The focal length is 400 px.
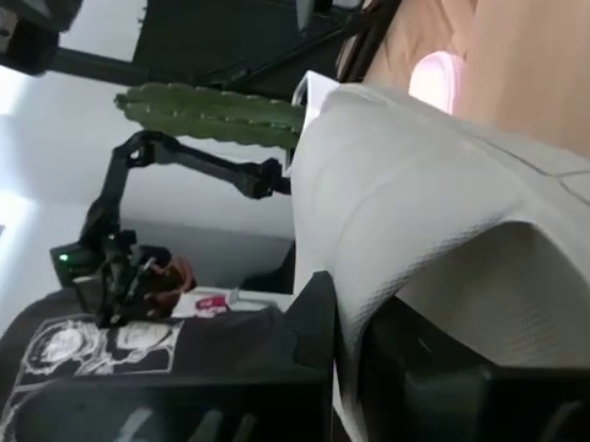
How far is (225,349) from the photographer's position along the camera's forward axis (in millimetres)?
792

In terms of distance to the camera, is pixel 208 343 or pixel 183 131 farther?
pixel 208 343

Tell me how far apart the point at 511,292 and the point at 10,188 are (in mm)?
4306

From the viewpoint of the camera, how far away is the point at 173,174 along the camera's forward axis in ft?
11.26

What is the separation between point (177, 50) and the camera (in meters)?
3.14

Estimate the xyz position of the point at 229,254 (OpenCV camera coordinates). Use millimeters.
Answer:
(-699, 361, 4280)

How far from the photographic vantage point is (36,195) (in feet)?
11.93

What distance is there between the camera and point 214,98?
1.611 feet

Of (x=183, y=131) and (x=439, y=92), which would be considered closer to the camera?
(x=439, y=92)

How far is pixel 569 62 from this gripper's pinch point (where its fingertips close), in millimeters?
220

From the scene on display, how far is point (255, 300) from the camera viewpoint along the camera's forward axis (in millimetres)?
3422

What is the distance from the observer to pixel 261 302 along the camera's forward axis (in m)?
3.42

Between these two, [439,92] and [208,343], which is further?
[208,343]

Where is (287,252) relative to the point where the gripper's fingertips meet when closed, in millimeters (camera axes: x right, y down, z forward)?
(-97, 322, 4226)

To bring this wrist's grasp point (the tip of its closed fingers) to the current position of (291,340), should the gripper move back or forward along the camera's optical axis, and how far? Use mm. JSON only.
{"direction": "back", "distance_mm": 42}

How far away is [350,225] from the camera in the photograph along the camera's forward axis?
0.316ft

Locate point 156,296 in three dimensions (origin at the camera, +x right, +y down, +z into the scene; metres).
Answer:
(-0.266, 0.146, 0.773)

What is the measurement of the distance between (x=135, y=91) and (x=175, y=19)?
306.5 cm

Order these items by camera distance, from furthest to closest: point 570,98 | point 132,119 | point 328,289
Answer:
point 132,119, point 570,98, point 328,289

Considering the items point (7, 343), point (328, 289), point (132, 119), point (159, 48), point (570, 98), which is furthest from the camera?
point (159, 48)

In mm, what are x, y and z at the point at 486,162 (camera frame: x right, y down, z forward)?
(44, -13, 89)

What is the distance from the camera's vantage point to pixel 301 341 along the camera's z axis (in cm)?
6.6

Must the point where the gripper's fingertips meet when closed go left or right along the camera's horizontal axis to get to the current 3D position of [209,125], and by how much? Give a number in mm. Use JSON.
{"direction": "left", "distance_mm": 120}

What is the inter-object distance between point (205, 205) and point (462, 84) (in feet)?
11.80

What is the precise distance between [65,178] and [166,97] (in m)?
3.48

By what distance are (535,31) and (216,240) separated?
4.01m

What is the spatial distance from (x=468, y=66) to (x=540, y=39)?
71mm
